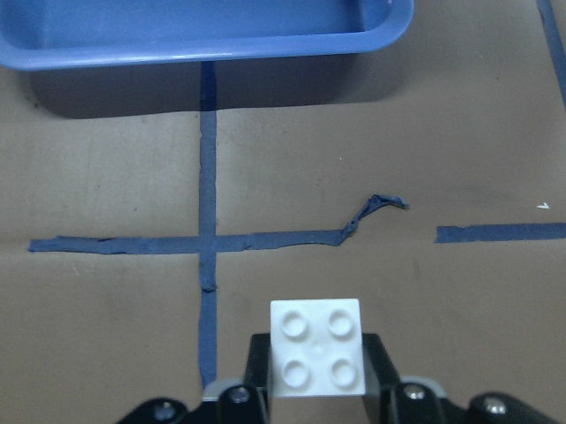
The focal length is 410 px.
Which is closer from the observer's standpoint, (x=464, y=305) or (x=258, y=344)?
(x=258, y=344)

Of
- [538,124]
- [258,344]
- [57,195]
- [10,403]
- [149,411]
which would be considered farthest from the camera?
[538,124]

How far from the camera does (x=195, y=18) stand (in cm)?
28.2

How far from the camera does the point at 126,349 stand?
0.223 m

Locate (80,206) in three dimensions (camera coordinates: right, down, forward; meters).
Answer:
(-0.122, -0.003, 0.244)

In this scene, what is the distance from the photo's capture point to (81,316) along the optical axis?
22.7 centimetres

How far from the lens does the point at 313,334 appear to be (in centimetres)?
14.7

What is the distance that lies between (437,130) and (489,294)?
0.105 m

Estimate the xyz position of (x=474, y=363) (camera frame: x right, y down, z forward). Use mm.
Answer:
(104, 83, 224)

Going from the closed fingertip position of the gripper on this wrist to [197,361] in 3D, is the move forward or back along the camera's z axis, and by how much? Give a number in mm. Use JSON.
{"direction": "forward", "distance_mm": 62}

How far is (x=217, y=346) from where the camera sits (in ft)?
0.735

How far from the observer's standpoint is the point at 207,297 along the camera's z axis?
0.231 meters

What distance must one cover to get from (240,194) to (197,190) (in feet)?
0.086

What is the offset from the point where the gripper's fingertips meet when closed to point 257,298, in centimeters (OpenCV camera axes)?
(-2.7, -0.9, 7.1)

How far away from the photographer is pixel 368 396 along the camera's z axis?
0.142 metres

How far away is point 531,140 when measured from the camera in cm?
26.3

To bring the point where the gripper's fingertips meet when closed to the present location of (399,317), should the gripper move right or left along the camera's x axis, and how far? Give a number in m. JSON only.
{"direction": "right", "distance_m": 0.052}

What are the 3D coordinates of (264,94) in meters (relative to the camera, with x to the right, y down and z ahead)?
(-0.013, -0.077, 0.267)

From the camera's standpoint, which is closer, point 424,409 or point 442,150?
point 424,409

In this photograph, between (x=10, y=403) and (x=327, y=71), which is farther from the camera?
(x=327, y=71)

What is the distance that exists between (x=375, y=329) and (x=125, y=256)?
14.8 centimetres

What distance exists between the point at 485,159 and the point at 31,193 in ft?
0.914

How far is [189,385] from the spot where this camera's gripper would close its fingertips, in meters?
0.092

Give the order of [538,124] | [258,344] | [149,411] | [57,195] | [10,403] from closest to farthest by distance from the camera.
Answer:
[149,411] → [258,344] → [10,403] → [57,195] → [538,124]

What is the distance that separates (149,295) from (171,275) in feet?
0.053

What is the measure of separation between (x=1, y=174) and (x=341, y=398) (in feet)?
0.781

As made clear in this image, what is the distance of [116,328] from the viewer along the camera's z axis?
0.226 metres
